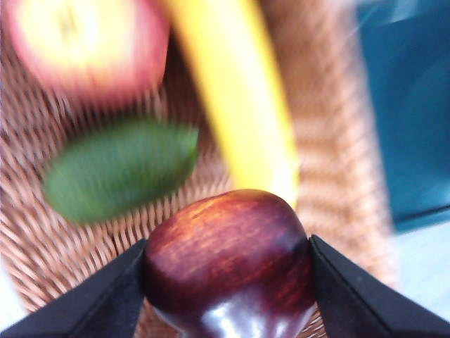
Query: When the wrist drifts left in the image from above the green fruit at 122,167, is it going away from or toward the banana?
a) away from b) toward
Result: a
Query: One person says the green fruit at 122,167 is left of the banana in the camera view; another says right. Which word did the mistaken person use: left or right?
a) right b) left
Result: a
Query: After applying np.flipud to the image, which would appear higher, the green fruit at 122,167 or the banana?
a) the banana b) the green fruit
Result: b
Query: With the camera held level facing south, which way from centre lies the brown wicker basket at 50,253, west or east?
a) west b) east
Result: b
Query: Does a band rising from the image's bottom edge touch the banana before it touches the green fruit at 122,167?
a) no b) yes
Result: a
